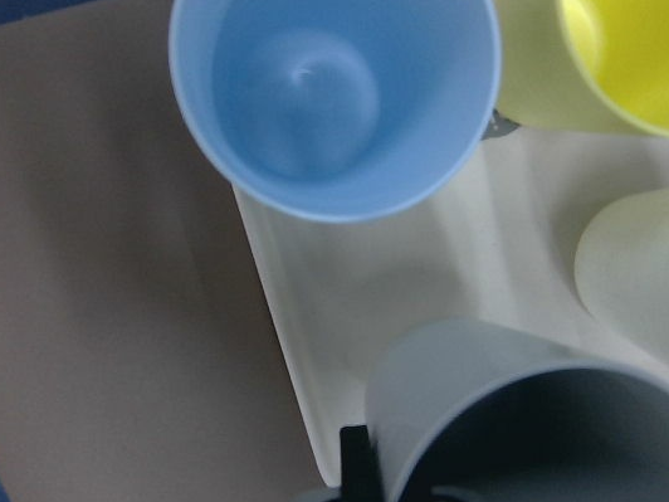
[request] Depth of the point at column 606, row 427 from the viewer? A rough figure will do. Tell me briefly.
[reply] Maybe 0.17 m.
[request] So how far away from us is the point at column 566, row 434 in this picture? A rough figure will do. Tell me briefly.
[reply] Estimated at 0.18 m.
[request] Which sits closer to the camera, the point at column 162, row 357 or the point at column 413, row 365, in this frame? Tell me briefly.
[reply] The point at column 413, row 365 is closer.
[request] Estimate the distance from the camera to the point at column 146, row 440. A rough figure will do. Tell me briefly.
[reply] About 0.22 m.
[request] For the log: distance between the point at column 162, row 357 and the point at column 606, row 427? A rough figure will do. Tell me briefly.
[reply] About 0.15 m apart.
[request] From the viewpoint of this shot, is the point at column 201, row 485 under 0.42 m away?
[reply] yes
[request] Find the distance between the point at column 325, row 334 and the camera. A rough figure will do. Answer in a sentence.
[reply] The camera is 0.22 m from the point at column 325, row 334.
